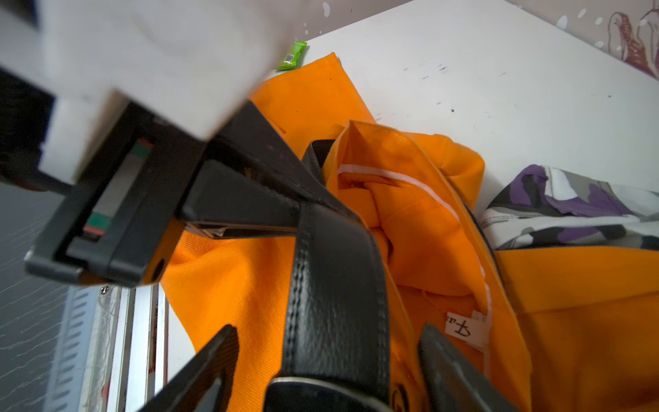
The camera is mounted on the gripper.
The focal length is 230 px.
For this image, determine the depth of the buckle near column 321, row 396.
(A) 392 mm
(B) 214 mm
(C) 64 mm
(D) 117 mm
(C) 64 mm
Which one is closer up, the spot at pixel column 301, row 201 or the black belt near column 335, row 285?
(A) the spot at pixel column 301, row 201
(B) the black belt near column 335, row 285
(B) the black belt near column 335, row 285
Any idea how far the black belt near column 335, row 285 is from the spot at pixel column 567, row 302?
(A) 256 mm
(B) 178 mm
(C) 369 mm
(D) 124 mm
(B) 178 mm
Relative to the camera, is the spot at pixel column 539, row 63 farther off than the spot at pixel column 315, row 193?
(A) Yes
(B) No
(A) Yes
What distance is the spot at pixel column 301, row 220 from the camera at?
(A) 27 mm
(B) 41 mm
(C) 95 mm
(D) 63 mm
(C) 95 mm
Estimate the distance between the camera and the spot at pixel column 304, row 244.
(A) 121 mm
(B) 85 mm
(B) 85 mm
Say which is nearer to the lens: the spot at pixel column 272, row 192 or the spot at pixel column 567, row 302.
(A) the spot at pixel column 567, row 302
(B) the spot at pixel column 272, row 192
(B) the spot at pixel column 272, row 192
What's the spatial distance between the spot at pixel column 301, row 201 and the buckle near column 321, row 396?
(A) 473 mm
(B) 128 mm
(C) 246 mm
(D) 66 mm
(D) 66 mm
